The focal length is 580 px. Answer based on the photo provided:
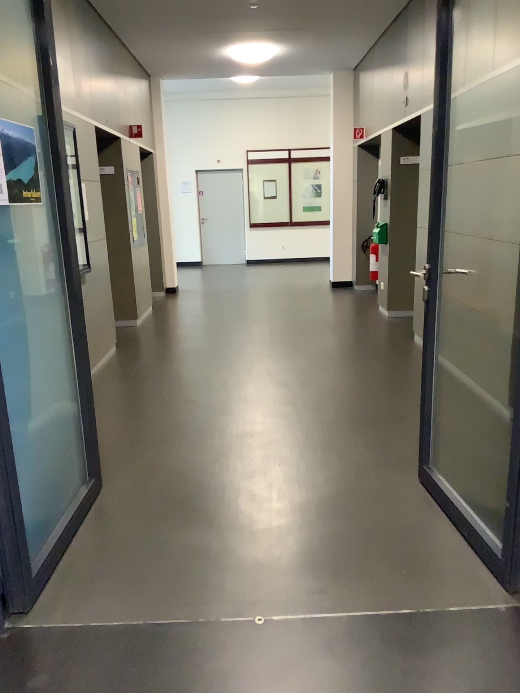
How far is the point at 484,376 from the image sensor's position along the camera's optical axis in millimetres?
4070

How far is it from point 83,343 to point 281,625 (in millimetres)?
1556

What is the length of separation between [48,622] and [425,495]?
5.57 feet

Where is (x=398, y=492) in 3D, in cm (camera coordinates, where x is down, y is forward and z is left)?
(72, 279, -66)

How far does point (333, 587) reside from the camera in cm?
213

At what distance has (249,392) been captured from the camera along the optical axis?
429 centimetres

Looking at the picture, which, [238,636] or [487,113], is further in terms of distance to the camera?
[487,113]

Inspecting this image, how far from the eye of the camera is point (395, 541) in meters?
2.39

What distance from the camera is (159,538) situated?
247 cm

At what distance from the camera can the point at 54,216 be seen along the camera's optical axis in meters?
2.51

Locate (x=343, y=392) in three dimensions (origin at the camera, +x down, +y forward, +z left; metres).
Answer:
(0.35, 4.23, -0.61)

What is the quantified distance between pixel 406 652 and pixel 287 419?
6.62 ft

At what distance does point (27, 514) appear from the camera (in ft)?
6.77

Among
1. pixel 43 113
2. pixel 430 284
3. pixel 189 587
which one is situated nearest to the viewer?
pixel 189 587

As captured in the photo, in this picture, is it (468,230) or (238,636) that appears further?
(468,230)

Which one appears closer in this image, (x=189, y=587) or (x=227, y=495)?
(x=189, y=587)

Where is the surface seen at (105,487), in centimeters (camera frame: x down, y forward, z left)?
(73, 294, 79)

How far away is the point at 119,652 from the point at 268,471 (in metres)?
1.34

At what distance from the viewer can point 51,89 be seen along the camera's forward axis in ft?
7.90

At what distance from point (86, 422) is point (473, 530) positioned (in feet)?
5.93

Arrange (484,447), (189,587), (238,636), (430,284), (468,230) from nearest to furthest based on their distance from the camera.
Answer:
1. (238,636)
2. (189,587)
3. (430,284)
4. (484,447)
5. (468,230)

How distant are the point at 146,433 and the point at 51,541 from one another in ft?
4.31

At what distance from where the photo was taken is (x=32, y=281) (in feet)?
10.3
